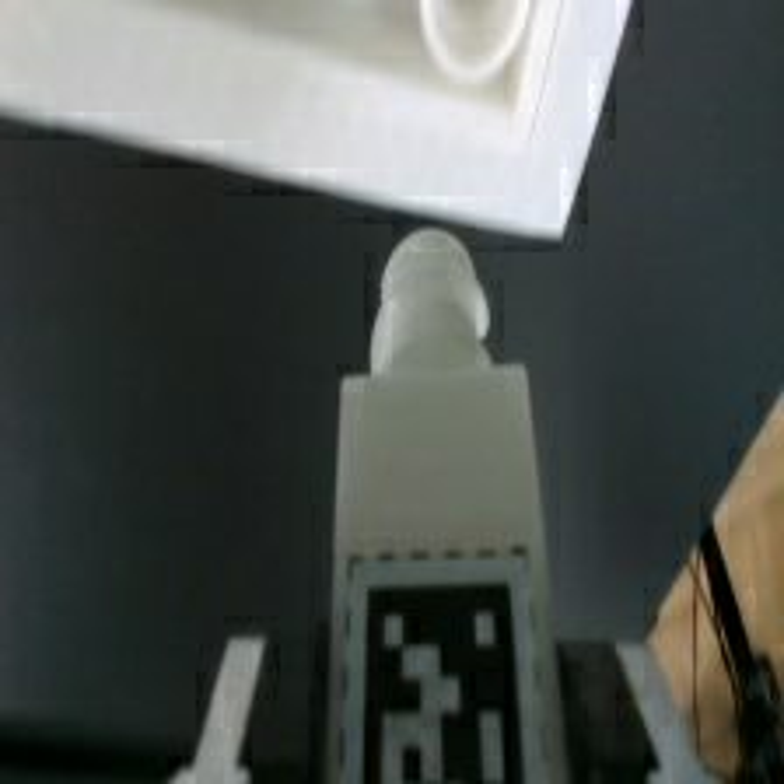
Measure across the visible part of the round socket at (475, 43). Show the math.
True span ≈ 2.8 cm
Edge pixels: (428, 43), (516, 43)
Apparent span = 516 − 428 = 88 px
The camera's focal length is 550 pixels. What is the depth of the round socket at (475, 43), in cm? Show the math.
Depth = focal length × true span ÷ apparent span = 550 × 2.8 ÷ 88 = 17.5 cm
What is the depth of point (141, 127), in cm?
17.6
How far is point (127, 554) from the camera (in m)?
0.314
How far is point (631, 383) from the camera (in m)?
0.274
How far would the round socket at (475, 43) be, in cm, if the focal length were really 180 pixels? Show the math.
Depth = focal length × true span ÷ apparent span = 180 × 2.8 ÷ 88 = 5.7 cm
